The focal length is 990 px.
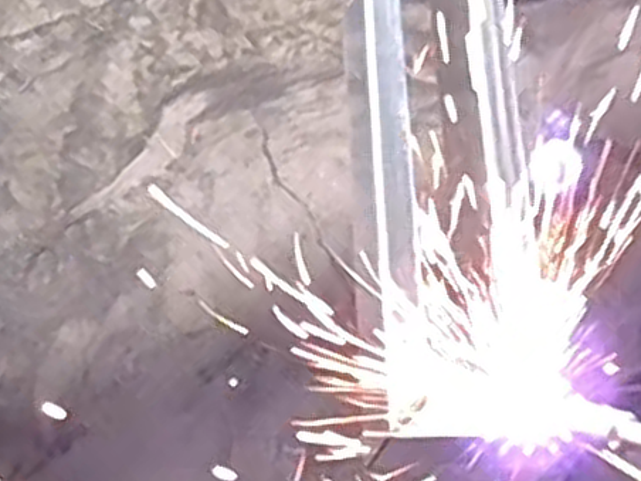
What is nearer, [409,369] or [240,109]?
[409,369]

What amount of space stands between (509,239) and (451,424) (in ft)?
0.326

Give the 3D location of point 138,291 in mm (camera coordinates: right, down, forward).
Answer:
(-246, 69, 1330)

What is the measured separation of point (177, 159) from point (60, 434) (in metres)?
0.414

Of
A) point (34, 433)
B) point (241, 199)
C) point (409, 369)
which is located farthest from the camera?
point (241, 199)

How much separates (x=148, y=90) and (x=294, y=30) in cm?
23.8

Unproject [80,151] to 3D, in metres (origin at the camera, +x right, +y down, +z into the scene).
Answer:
(-0.340, -0.126, 1.389)

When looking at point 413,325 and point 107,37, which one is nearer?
point 413,325

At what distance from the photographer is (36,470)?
4.061 feet

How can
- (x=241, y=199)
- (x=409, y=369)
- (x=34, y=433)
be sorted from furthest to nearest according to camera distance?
(x=241, y=199)
(x=34, y=433)
(x=409, y=369)

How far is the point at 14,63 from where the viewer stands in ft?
4.690

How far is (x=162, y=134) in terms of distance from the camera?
141.5cm

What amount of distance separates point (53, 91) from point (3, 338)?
368mm

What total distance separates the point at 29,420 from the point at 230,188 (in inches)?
16.36

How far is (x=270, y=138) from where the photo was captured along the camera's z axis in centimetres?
142.3

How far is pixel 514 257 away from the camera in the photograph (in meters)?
0.486

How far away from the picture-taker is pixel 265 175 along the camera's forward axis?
1.406 meters

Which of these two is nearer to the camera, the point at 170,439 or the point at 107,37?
the point at 170,439

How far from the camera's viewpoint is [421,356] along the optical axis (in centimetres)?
46.6

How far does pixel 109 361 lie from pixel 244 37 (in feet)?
1.726

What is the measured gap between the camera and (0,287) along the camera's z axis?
131.7 cm

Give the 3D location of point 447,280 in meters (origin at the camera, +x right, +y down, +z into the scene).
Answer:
(0.062, 0.019, 0.484)

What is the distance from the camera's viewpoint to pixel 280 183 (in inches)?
55.43
